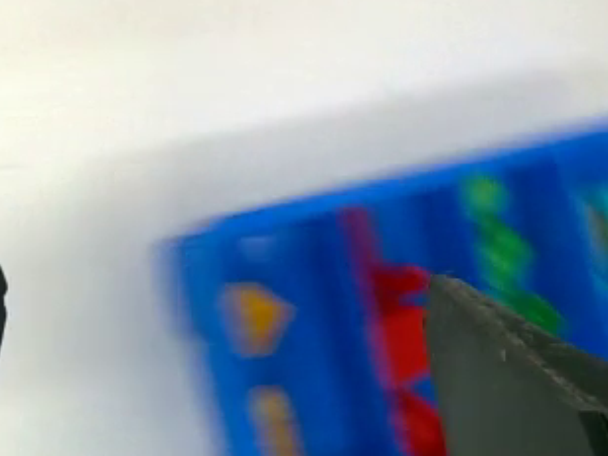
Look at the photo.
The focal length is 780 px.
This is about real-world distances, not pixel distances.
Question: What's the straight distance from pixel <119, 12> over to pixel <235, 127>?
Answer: Somewhere around 0.094 meters.

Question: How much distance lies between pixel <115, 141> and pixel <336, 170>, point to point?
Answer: It comes to 0.140 meters.

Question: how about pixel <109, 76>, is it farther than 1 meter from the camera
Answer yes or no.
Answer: No

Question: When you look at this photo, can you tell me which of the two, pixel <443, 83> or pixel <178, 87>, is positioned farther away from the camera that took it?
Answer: Pixel <443, 83>, I'd say.

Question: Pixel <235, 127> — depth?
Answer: Roughly 0.460 meters from the viewpoint.

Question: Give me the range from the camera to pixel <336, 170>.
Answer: 0.487 meters.

